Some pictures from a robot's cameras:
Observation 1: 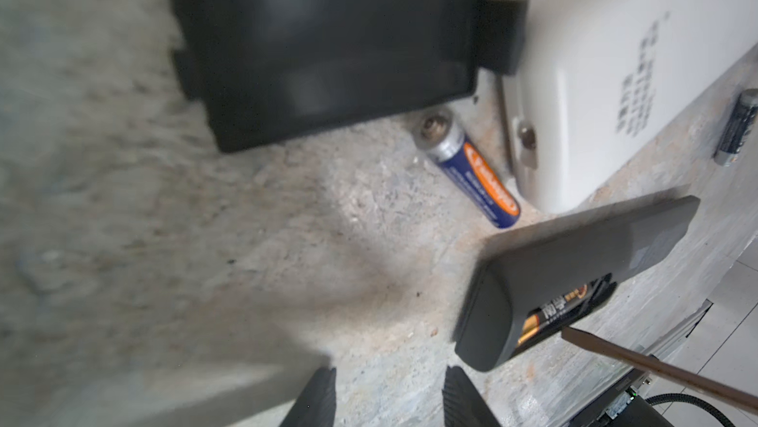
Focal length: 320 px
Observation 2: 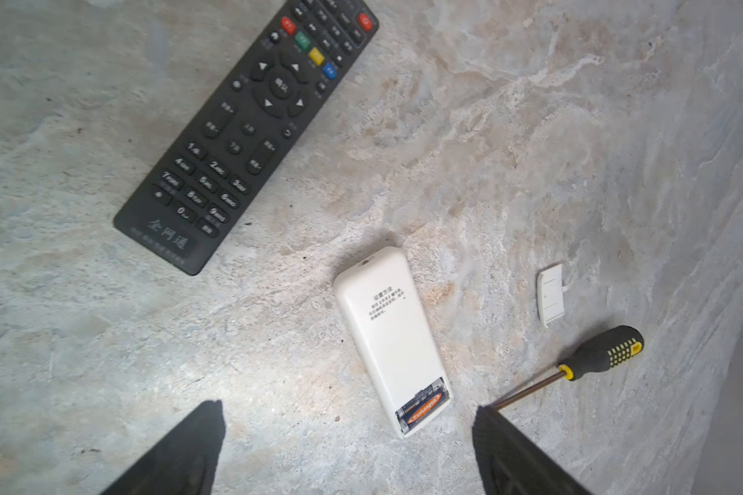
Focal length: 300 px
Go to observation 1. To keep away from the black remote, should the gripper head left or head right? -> left
